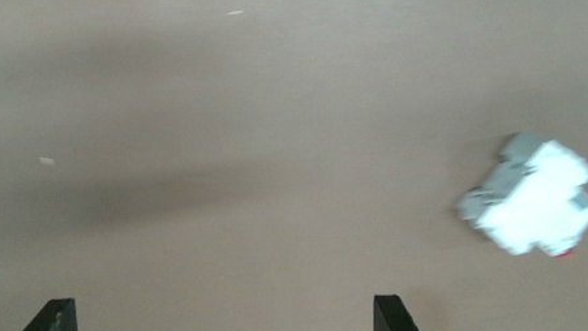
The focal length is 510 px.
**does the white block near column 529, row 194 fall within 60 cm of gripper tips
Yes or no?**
Yes.

